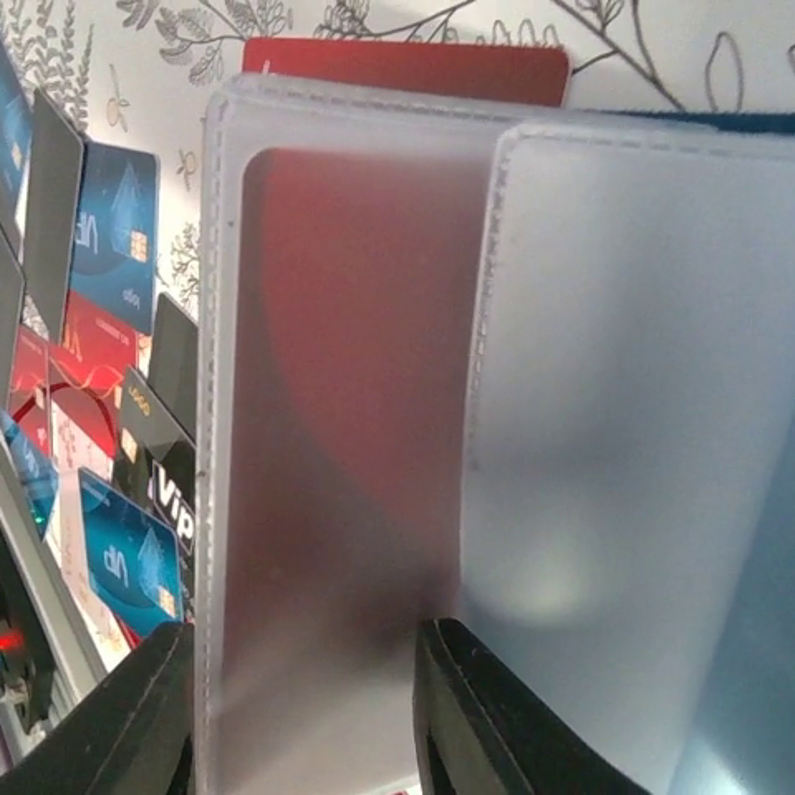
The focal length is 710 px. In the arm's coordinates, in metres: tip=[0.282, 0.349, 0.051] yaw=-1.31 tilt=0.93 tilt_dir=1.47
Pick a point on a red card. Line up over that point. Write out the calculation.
Red card: pixel (454, 70)
Where the gripper would land: (318, 656)
Error right in the image ≈ -0.012 m, ignoring height (the point only appears right of the landing spot because of the viewpoint)
Error up in the image ≈ 0.084 m
Image right, in the arm's axes = (cos(yaw), sin(yaw)) = (cos(-1.31), sin(-1.31)) = (0.258, -0.966)
Image up, in the arm's axes = (-sin(yaw), cos(yaw)) = (0.966, 0.258)
Move = error right × image right + error up × image up = -0.012 × (0.258, -0.966) + 0.084 × (0.966, 0.258) = (0.078, 0.033) m
New position = tip + move = (0.282, 0.349) + (0.078, 0.033) = (0.360, 0.382) m
Length of the move = √(0.078² + 0.033²) = 0.085 m
Lined up already (within 0.02 m)? 0.085 ≥ 0.02, so no
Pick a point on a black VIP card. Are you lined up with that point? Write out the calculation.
Black VIP card: pixel (55, 156)
Where the gripper would land: (318, 656)
Error right in the image ≈ -0.202 m
Error up in the image ≈ 0.099 m
Image right, in the arm's axes = (cos(yaw), sin(yaw)) = (cos(-1.31), sin(-1.31)) = (0.258, -0.966)
Image up, in the arm's axes = (-sin(yaw), cos(yaw)) = (0.966, 0.258)
Move = error right × image right + error up × image up = -0.202 × (0.258, -0.966) + 0.099 × (0.966, 0.258) = (0.044, 0.221) m
New position = tip + move = (0.282, 0.349) + (0.044, 0.221) = (0.326, 0.570) m
Length of the move = √(0.044² + 0.221²) = 0.225 m
Lined up (within 0.02 m)? 0.225 ≥ 0.02, so no
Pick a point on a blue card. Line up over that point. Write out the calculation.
Blue card: pixel (118, 206)
Where the gripper would land: (318, 656)
Error right in the image ≈ -0.149 m
Error up in the image ≈ 0.076 m
Image right, in the arm's axes = (cos(yaw), sin(yaw)) = (cos(-1.31), sin(-1.31)) = (0.258, -0.966)
Image up, in the arm's axes = (-sin(yaw), cos(yaw)) = (0.966, 0.258)
Move = error right × image right + error up × image up = -0.149 × (0.258, -0.966) + 0.076 × (0.966, 0.258) = (0.035, 0.164) m
New position = tip + move = (0.282, 0.349) + (0.035, 0.164) = (0.317, 0.513) m
Length of the move = √(0.035² + 0.164²) = 0.168 m
Lined up already (within 0.02 m)? 0.168 ≥ 0.02, so no
